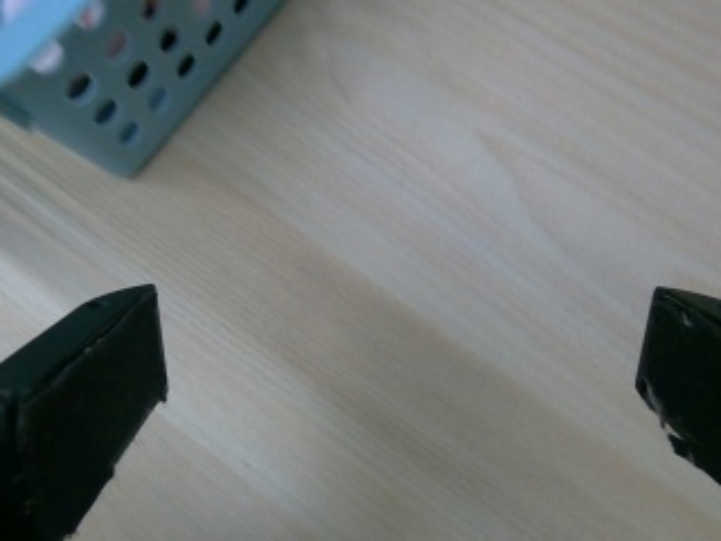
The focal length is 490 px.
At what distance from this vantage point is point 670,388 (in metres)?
0.081

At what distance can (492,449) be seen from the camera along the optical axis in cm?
16.6

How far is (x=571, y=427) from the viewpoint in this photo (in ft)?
0.549

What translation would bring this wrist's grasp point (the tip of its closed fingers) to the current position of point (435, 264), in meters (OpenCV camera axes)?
(0.019, -0.008, 0.064)

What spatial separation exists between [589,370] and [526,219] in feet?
0.188

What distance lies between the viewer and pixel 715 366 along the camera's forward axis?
0.234 feet

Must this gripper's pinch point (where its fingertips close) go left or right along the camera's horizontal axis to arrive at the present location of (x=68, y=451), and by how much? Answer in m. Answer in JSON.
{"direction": "left", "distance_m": 0.045}

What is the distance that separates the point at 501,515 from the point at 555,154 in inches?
5.08

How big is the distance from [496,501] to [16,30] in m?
0.184

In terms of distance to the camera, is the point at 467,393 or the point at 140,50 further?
the point at 467,393

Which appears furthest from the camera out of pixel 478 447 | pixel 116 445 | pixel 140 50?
pixel 478 447

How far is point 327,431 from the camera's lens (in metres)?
0.168

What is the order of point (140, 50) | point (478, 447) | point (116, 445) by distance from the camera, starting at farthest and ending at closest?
point (478, 447), point (140, 50), point (116, 445)

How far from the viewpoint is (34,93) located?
0.119m

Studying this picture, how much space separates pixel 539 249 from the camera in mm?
177

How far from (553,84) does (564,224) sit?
0.055 meters

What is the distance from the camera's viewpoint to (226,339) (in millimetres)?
172

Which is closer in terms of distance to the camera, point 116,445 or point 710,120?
point 116,445

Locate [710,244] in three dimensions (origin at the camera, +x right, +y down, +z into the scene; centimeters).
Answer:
(12.7, -0.9, 17.7)

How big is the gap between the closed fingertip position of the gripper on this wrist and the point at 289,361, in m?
0.072

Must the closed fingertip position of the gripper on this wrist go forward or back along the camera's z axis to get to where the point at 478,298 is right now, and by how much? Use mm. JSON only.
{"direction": "forward", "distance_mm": 62}

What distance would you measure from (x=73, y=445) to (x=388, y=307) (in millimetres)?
121

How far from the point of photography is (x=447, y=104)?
18.6 cm

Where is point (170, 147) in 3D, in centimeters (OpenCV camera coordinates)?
(-7.2, -4.6, 18.4)

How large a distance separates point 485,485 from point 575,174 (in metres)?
0.115

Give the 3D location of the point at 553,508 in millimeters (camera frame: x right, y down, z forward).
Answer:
(64, 80, 163)
